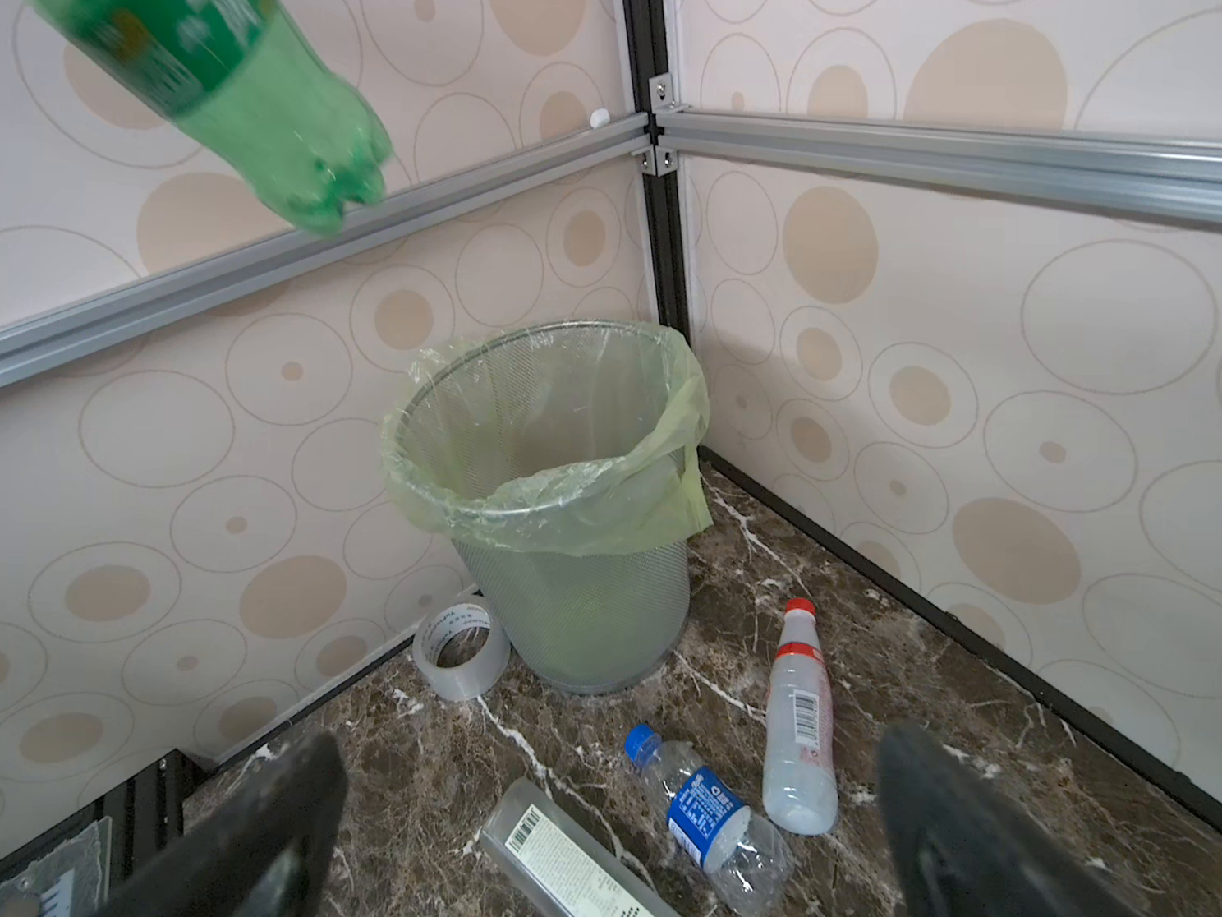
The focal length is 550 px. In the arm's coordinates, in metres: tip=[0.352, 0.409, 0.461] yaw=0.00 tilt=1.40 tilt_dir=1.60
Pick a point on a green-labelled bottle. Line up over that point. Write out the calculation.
Green-labelled bottle: at (181, 24)
Where the gripper would land: below the image
Error right in the image ≈ -0.122 m
Error up in the image ≈ 0.174 m
Image right, in the arm's axes = (cos(yaw), sin(yaw)) = (cos(0.00), sin(0.00)) = (1.000, 0.000)
Image up, in the arm's axes = (-sin(yaw), cos(yaw)) = (0.000, 1.000)
Move = error right * image right + error up * image up = -0.122 * (1.000, 0.000) + 0.174 * (0.000, 1.000) = (-0.122, 0.174) m
New position = tip + move = (0.352, 0.409) + (-0.122, 0.174) = (0.230, 0.583) m
Length of the move = sqrt((-0.122)^2 + 0.174^2) = 0.213 m
Lined up to begin with (within 0.02 m)? 0.213 >= 0.02, so no
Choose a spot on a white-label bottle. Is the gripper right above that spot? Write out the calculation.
White-label bottle: at (800, 767)
Where the gripper would land: below the image
Error right in the image ≈ 0.098 m
Error up in the image ≈ 0.161 m
Image right, in the arm's axes = (cos(yaw), sin(yaw)) = (cos(0.00), sin(0.00)) = (1.000, 0.000)
Image up, in the arm's axes = (-sin(yaw), cos(yaw)) = (0.000, 1.000)
Move = error right * image right + error up * image up = 0.098 * (1.000, 0.000) + 0.161 * (0.000, 1.000) = (0.098, 0.161) m
New position = tip + move = (0.352, 0.409) + (0.098, 0.161) = (0.450, 0.570) m
Length of the move = sqrt(0.098^2 + 0.161^2) = 0.188 m
Lined up (within 0.02 m)? 0.188 >= 0.02, so no
